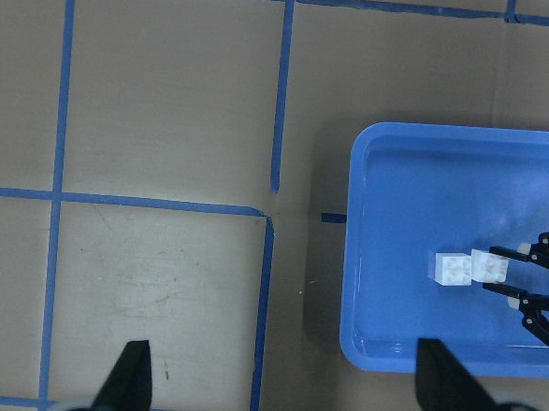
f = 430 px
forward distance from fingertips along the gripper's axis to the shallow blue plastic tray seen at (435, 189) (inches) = 13
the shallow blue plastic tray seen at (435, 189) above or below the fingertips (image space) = above
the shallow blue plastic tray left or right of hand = right
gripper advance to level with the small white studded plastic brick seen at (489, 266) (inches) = 12
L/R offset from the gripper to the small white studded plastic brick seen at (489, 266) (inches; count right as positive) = 9
